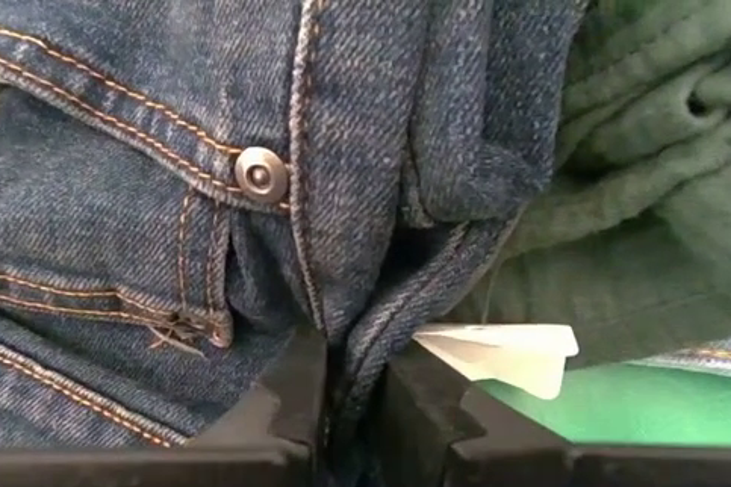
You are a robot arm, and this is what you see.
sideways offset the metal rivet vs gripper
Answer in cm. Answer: left: 1.7
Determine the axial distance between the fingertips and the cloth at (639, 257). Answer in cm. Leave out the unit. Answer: 1.0
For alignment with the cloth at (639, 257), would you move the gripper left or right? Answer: right
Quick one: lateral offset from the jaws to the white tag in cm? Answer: right: 3.5
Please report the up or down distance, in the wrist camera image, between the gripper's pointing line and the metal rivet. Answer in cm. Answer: up: 4.3
